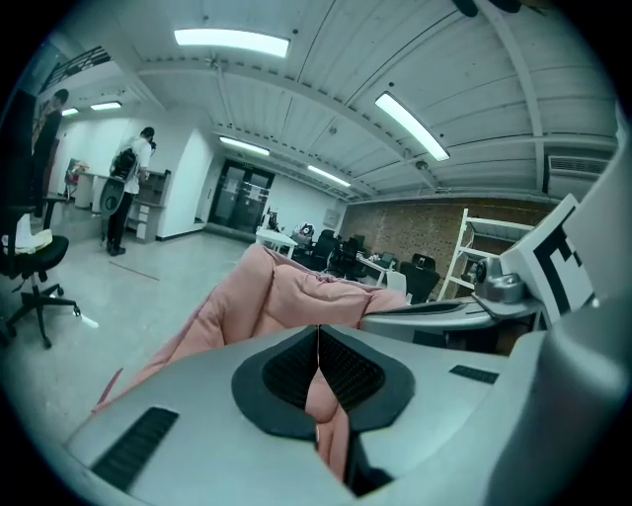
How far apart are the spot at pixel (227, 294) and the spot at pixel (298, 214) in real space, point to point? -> Just about 176 in.
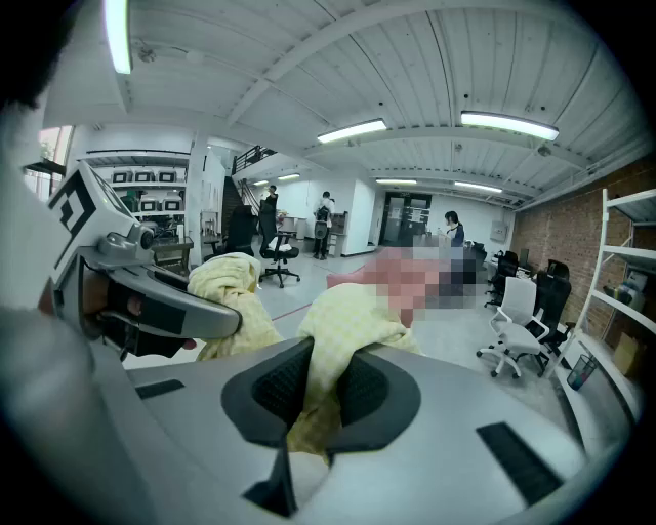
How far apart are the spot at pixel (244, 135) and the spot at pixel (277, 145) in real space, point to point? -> Just about 32 in.
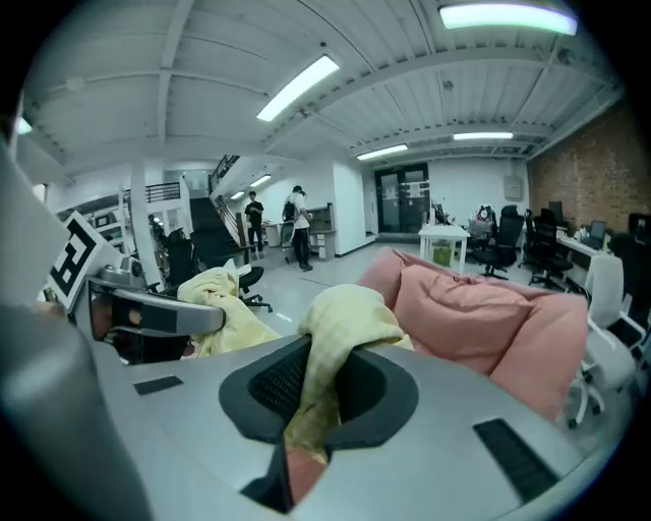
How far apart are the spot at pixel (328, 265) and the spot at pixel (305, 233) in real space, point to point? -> Just about 33 in.
